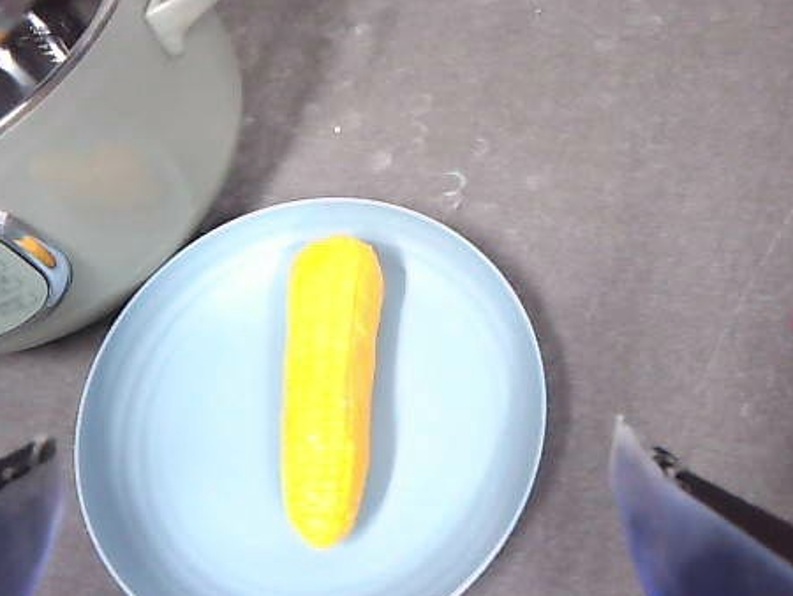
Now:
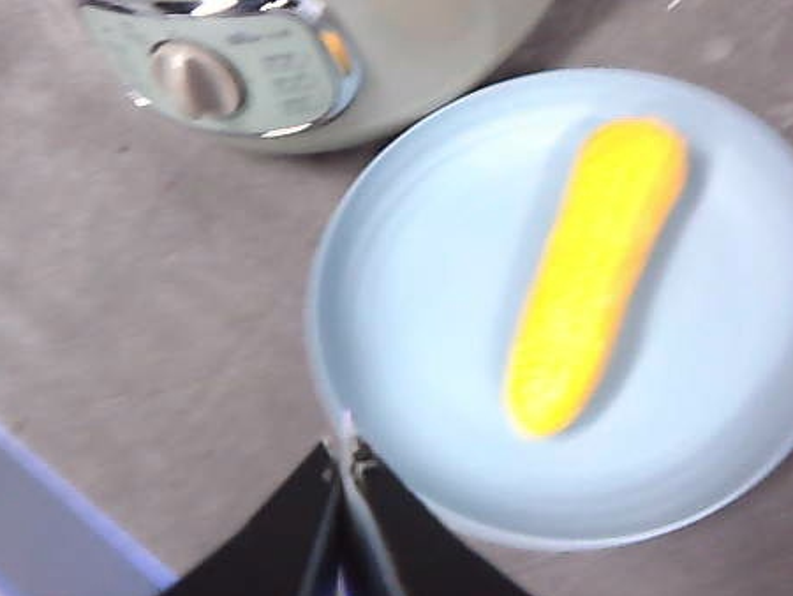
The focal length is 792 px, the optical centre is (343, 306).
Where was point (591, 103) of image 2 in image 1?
[291, 231]
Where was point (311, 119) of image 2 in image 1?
[30, 314]
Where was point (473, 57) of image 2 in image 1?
[176, 217]
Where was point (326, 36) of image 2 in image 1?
[18, 239]
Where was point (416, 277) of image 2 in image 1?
[182, 431]
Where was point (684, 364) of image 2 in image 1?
[433, 435]
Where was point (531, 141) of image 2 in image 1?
[251, 277]
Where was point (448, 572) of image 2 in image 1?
on the gripper
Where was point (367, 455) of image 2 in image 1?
on the gripper
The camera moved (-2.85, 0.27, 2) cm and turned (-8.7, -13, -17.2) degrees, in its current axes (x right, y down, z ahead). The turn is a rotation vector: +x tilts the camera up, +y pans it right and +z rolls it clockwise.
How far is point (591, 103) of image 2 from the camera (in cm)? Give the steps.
Match in image 1: (291, 231)
Lens distortion: small
Corrected for the turn = (291, 231) rotated by (8.7, 13, 17.2) degrees = (515, 121)
Parallax in x = 515 − 591 = -76 px
Pixels from centre = 515 − 343 = 172 px
Depth = (focal length × move right − pixels from centre × move ahead) / parallax = (792 × (-2.85) − 172 × 2) / (-76) = (-2257.2 − 344) / (-76) = -2601.2 / (-76) = 34.2 cm
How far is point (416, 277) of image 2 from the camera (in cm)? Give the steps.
Match in image 1: (182, 431)
Lens distortion: small
Corrected for the turn = (182, 431) rotated by (8.7, 13, 17.2) degrees = (351, 285)
Parallax in x = 351 − 416 = -65 px
Pixels from centre = 351 − 343 = 8 px
Depth = (focal length × move right − pixels from centre × move ahead) / parallax = (792 × (-2.85) − 8 × 2) / (-65) = (-2257.2 − 16) / (-65) = -2273.2 / (-65) = 35.0 cm
